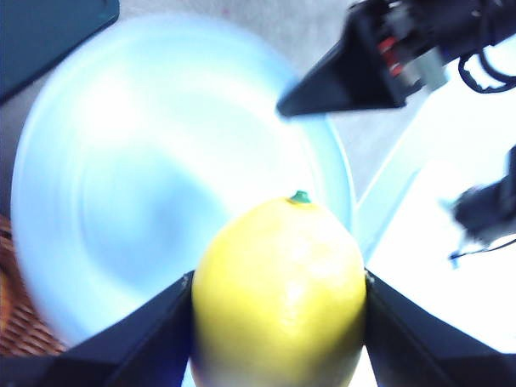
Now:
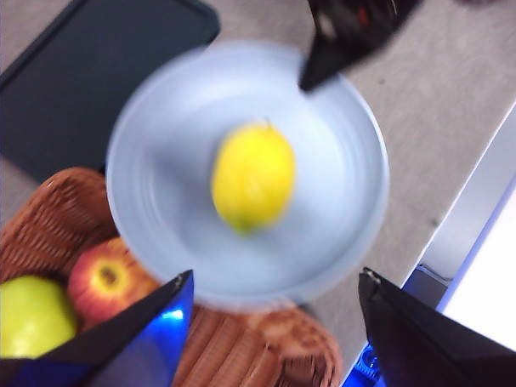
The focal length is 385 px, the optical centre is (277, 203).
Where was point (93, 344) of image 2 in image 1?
on the gripper
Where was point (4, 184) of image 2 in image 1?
out of view
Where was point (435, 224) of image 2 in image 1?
hidden
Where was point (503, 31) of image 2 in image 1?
hidden
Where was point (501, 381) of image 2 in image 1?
on the gripper
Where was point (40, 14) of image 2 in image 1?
out of view
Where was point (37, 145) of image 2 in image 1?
out of view
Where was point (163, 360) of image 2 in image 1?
on the gripper
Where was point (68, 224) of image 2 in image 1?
out of view
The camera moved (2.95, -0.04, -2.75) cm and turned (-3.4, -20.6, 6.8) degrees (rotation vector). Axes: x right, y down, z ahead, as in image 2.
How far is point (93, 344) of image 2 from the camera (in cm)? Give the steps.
Match in image 1: it moves with the camera, so can't triangulate
Depth: about 8.3 cm
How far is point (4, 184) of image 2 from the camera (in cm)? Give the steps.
Match in image 1: out of view, so can't triangulate
Depth: about 40.0 cm
